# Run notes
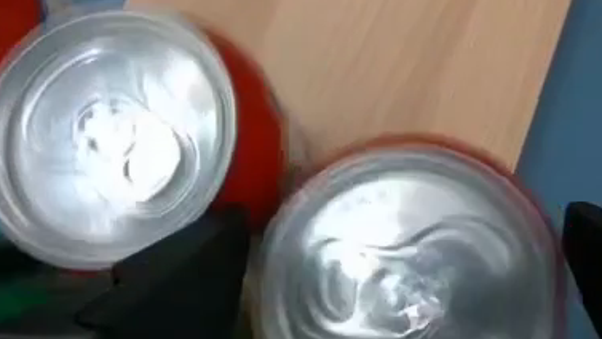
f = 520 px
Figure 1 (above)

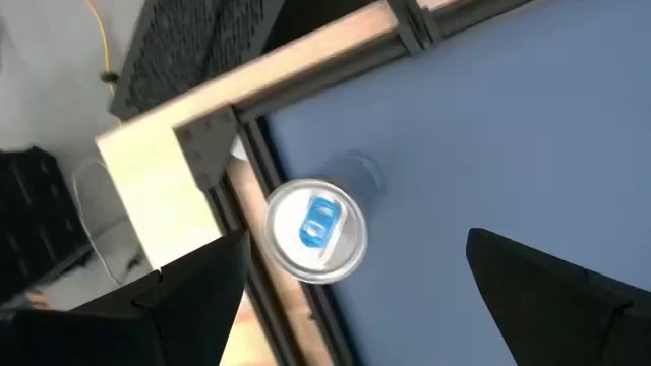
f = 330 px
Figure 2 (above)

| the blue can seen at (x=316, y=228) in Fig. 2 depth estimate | 0.165 metres |
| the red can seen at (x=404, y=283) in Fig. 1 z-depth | 0.096 metres |
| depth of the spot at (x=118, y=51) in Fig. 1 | 0.121 metres |
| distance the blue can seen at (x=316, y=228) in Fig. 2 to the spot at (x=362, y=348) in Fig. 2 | 0.206 metres |
